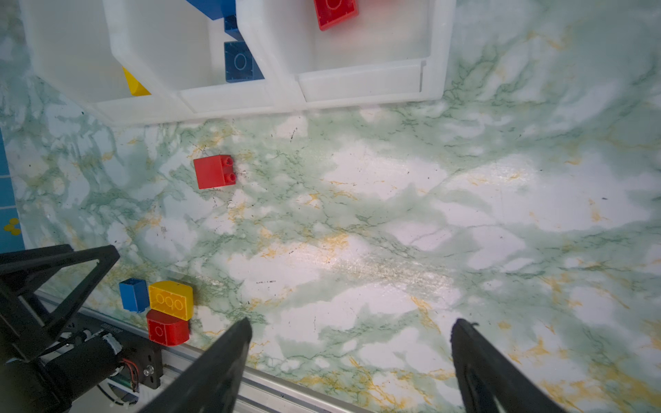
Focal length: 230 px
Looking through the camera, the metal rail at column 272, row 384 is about 28.9 centimeters away.
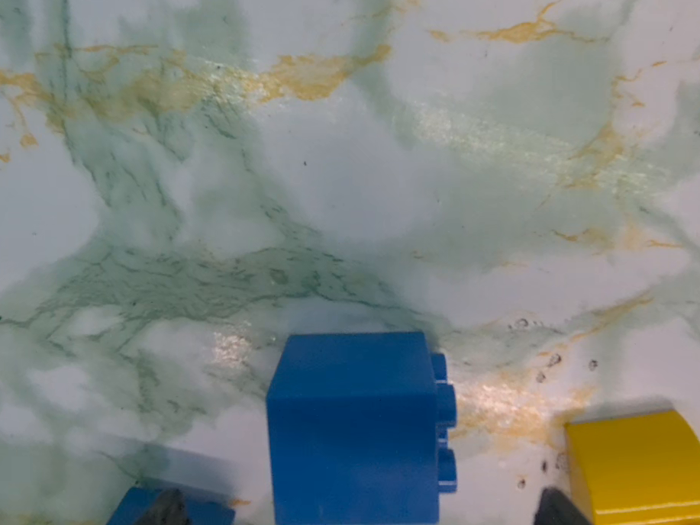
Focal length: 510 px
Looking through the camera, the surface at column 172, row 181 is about 14.0 centimeters away.
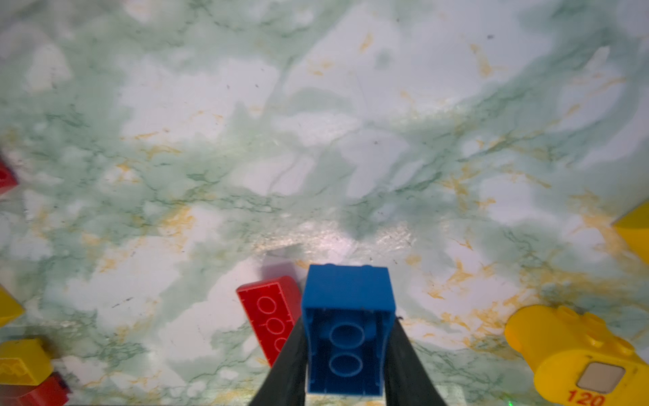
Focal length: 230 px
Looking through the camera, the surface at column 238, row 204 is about 15.4 centimeters away.
